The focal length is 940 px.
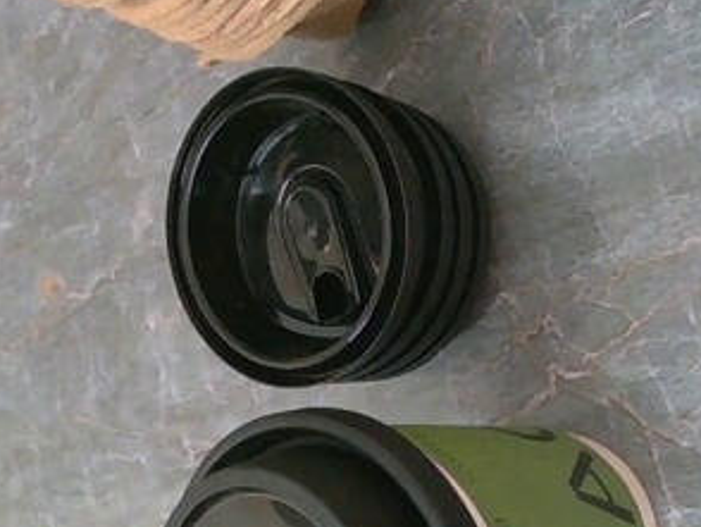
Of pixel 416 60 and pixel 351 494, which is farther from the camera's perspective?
pixel 416 60

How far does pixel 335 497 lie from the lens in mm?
171

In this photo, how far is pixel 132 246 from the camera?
1.359 ft

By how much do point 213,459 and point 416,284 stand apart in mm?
78

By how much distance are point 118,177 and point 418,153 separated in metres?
0.204

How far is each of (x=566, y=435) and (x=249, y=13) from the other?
5.84 inches

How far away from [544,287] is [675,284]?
4.1 cm

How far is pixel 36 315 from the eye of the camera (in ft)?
1.518

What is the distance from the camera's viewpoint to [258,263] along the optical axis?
0.297m

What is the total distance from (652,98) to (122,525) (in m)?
0.289

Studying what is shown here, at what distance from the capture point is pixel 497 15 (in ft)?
0.968

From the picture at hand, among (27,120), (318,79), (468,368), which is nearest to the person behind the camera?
(318,79)

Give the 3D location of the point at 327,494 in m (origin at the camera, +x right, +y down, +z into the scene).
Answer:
(-0.004, 0.043, 0.172)

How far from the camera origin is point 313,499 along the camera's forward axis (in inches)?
6.74

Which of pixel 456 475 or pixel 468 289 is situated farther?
pixel 468 289

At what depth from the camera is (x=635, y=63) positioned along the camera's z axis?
0.862 ft

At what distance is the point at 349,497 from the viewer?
0.171m

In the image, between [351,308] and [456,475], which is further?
[351,308]

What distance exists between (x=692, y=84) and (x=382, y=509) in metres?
0.153

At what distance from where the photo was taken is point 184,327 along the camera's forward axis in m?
0.388

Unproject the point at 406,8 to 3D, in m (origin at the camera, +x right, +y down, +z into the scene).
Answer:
(0.020, -0.086, 0.320)

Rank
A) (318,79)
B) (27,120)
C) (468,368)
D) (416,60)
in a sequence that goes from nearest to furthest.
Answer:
(318,79) → (468,368) → (416,60) → (27,120)

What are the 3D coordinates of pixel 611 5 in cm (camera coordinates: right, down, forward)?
(7.6, -7.4, 26.9)
